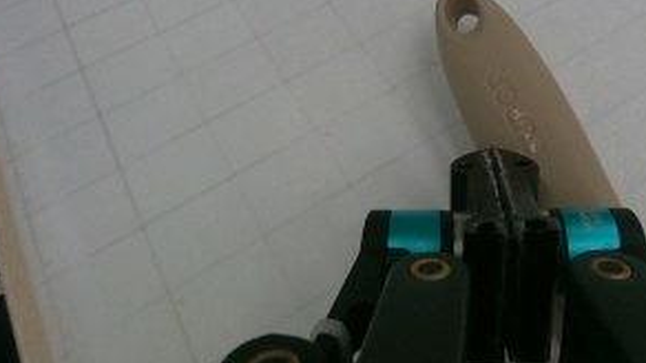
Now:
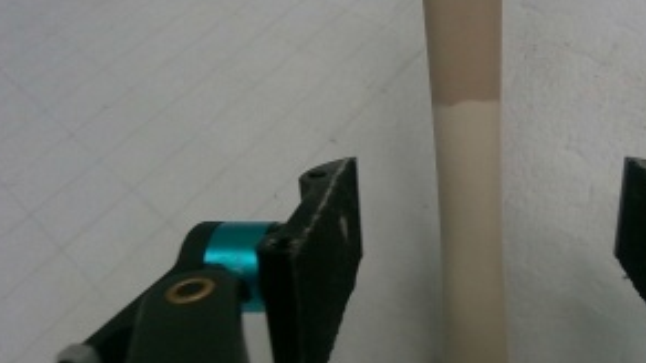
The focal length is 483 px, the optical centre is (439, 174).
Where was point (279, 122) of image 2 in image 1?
out of view
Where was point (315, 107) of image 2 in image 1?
out of view
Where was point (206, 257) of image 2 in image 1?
on the gripper
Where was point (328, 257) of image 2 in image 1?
on the gripper
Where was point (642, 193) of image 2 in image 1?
on the gripper
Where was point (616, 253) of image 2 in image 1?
on the gripper
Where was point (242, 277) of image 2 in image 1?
on the gripper
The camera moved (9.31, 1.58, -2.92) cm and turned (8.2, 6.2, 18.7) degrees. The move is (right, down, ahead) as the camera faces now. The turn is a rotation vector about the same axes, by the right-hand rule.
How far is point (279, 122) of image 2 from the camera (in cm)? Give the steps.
In image 1: out of view, so can't triangulate
Estimated depth ≈ 15.2 cm
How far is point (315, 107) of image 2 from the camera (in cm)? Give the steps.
In image 1: out of view, so can't triangulate
Estimated depth ≈ 15.4 cm
